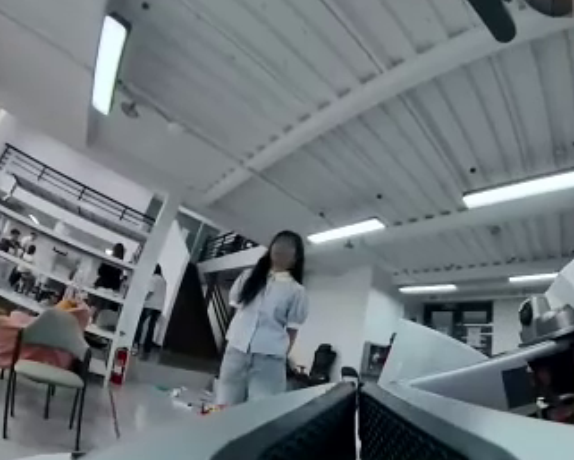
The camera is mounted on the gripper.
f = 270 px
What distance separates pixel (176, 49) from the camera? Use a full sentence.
The depth of pixel (176, 49) is 2.11 m.

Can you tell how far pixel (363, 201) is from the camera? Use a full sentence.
Looking through the camera, pixel (363, 201) is about 3.41 m away.

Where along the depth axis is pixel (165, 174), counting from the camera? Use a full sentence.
Pixel (165, 174) is at a depth of 4.12 m.

